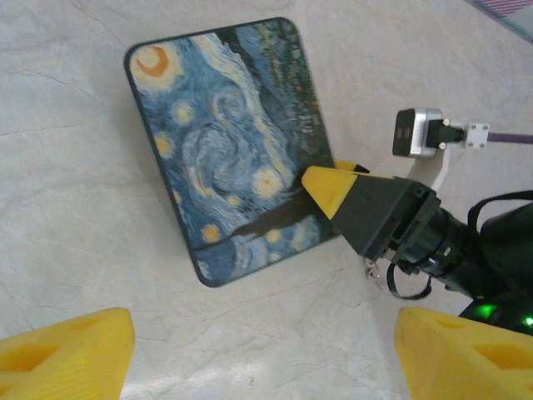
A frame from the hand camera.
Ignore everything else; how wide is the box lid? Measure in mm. 131 millimeters.
